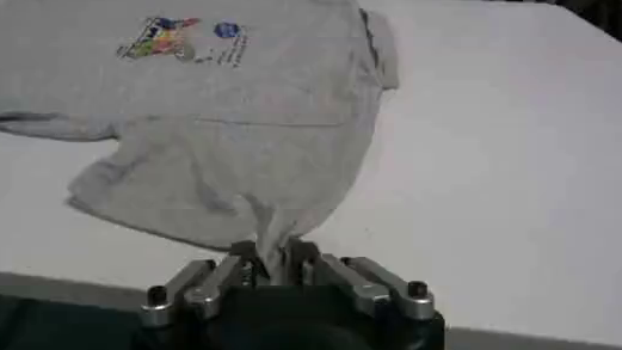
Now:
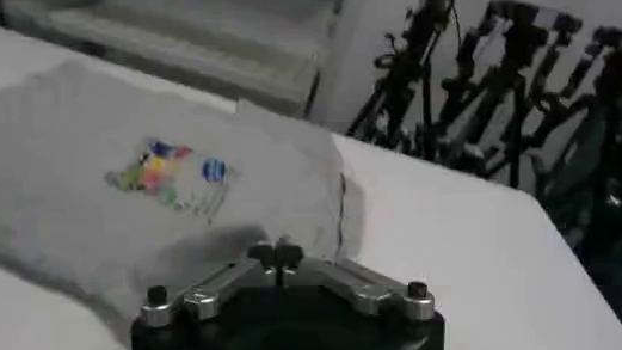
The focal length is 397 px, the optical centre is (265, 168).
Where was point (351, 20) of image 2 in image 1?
out of view
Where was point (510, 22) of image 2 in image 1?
out of view
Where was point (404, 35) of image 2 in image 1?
out of view
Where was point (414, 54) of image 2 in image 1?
out of view
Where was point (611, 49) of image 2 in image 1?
out of view
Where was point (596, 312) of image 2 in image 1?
out of view
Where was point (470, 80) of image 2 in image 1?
out of view
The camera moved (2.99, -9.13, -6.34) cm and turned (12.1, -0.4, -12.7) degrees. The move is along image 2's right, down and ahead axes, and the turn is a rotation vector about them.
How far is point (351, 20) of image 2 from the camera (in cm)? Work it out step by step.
In image 1: out of view, so can't triangulate
Estimated depth ≈ 141.7 cm
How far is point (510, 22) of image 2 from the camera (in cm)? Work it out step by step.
In image 1: out of view, so can't triangulate
Estimated depth ≈ 107.1 cm
